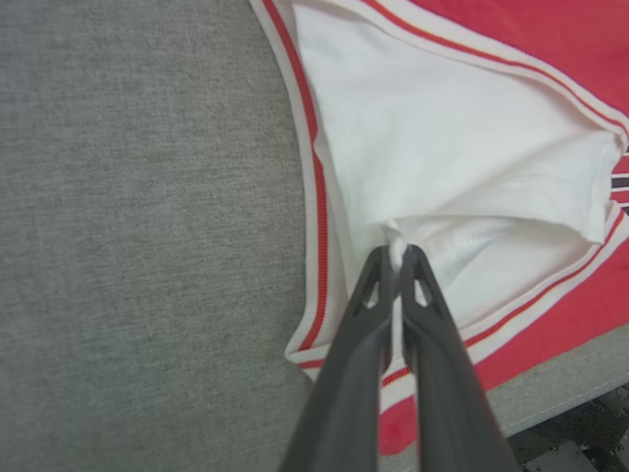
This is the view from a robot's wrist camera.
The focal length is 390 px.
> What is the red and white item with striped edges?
It is a piece of fabric that looks like a garment.
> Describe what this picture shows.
A dark two-fingered gripper pinches a crumpled red and white piece of fabric lying on a grey textured surface.
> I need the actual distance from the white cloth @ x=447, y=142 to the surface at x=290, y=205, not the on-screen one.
Approximately 6.2 centimetres.
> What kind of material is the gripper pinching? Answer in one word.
Fabric
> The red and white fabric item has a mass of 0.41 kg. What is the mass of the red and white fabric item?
0.41 kg
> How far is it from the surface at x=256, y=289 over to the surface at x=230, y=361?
It's about 2.7 centimetres.
